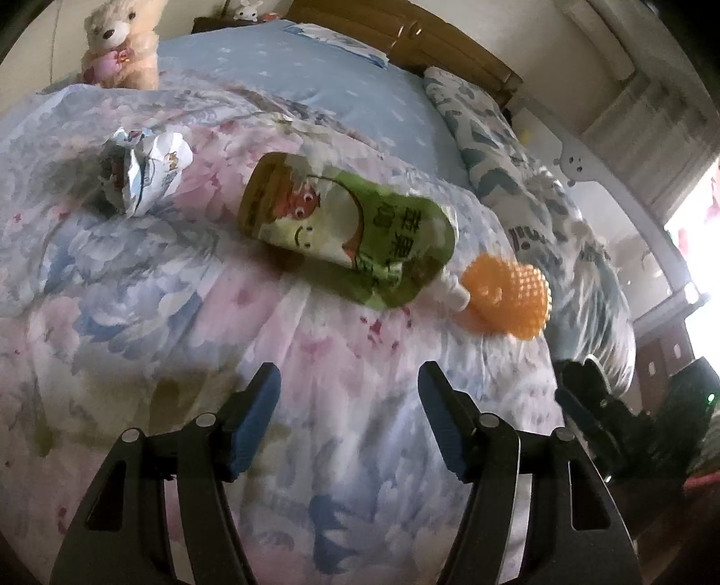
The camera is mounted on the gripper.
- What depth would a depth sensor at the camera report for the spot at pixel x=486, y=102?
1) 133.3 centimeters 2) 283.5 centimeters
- 1
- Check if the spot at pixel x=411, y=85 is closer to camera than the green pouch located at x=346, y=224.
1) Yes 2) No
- 2
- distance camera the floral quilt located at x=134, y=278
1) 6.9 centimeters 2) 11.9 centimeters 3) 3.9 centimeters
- 2
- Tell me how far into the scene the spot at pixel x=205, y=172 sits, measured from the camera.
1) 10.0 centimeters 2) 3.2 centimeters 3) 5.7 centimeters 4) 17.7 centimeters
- 4
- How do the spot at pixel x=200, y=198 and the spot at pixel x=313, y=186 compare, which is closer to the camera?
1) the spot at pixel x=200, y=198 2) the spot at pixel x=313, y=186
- 2
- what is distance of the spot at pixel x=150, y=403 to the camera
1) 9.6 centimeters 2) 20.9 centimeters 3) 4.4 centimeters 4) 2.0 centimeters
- 1
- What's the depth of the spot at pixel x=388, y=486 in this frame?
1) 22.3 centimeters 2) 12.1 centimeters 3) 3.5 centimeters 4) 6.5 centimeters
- 2
